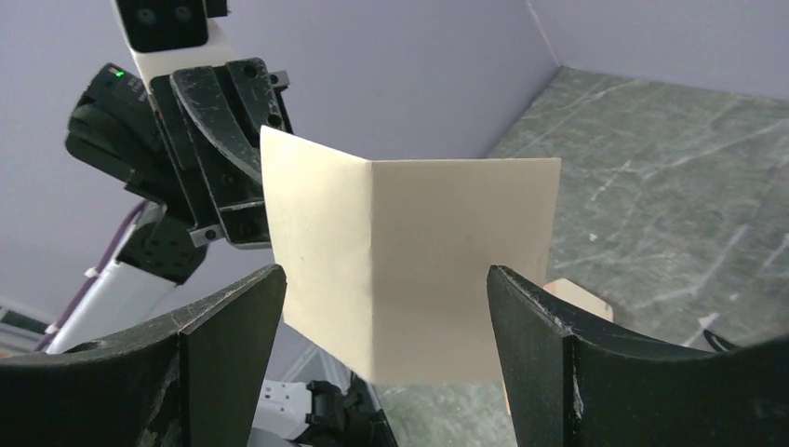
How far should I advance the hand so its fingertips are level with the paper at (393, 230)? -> About 0.5 in.
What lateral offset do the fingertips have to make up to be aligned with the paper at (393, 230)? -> Right 0.1 in.
